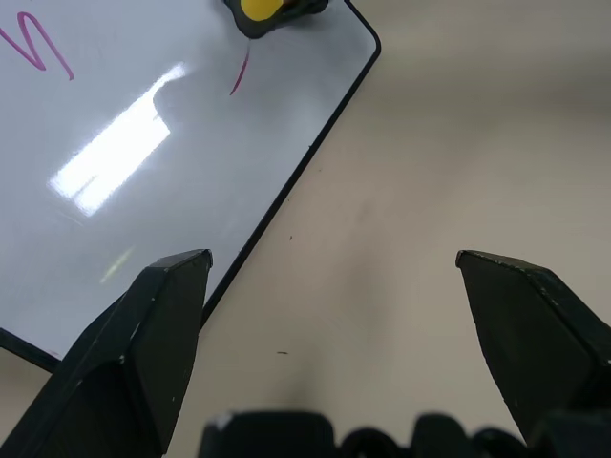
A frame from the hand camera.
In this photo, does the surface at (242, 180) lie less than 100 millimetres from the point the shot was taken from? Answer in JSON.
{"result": false}
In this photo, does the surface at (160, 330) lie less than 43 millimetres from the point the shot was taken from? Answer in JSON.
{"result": false}
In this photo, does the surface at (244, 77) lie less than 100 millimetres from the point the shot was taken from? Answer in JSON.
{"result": false}
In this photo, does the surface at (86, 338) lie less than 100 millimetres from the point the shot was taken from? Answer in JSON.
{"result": true}
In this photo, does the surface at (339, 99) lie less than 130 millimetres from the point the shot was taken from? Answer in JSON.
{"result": false}
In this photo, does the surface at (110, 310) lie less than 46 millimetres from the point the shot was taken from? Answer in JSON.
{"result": false}
